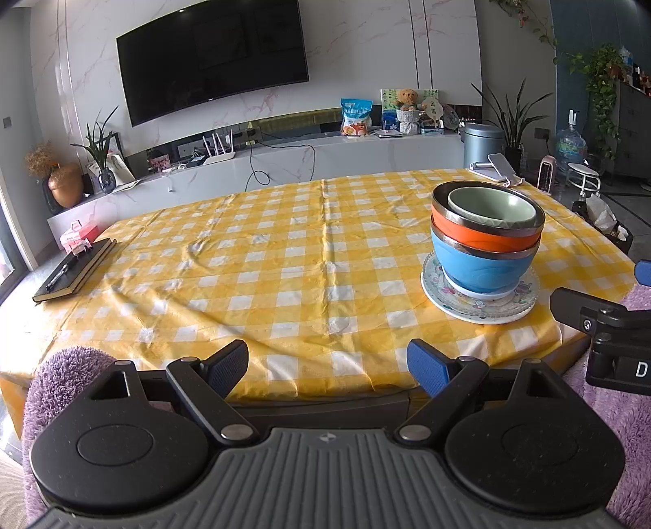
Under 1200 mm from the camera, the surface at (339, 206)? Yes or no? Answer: yes
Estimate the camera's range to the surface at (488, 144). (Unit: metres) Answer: 1.423 m from the camera.
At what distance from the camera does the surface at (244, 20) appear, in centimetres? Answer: Approximately 128.0 cm.
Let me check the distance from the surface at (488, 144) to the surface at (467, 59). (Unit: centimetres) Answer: approx 74.3 cm
